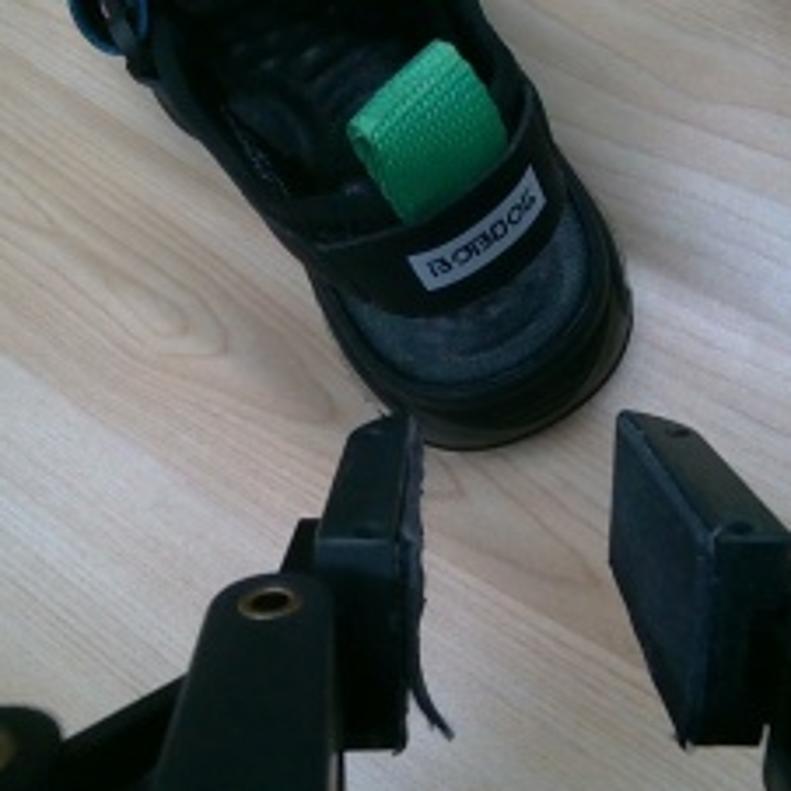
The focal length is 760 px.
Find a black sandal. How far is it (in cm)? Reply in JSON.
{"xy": [379, 141], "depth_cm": 10.5}
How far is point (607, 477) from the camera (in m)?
0.190
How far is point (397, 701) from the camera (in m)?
0.077
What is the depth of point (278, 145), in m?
0.186
